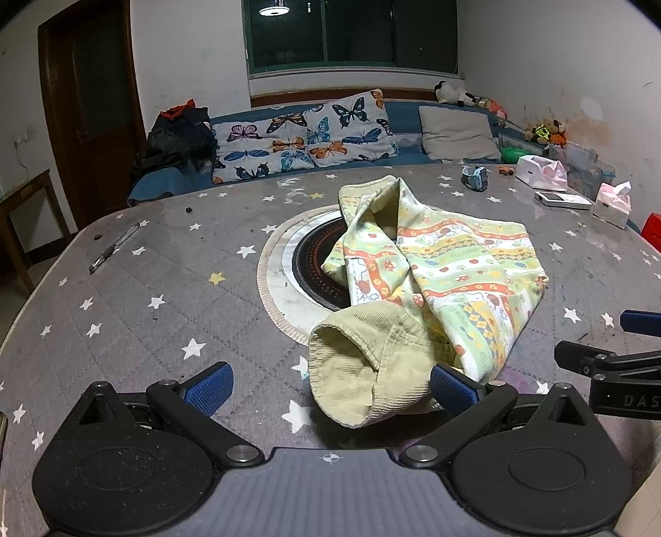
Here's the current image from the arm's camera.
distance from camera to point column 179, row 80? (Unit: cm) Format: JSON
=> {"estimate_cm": 151.2}
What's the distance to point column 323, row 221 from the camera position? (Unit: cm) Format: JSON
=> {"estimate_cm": 44.1}
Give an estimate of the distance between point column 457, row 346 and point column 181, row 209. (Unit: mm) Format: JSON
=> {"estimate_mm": 537}
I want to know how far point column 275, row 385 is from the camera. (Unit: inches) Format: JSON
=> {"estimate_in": 8.9}
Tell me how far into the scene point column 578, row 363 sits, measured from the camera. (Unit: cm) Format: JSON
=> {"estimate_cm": 14.6}
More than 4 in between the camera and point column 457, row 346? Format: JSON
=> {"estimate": true}
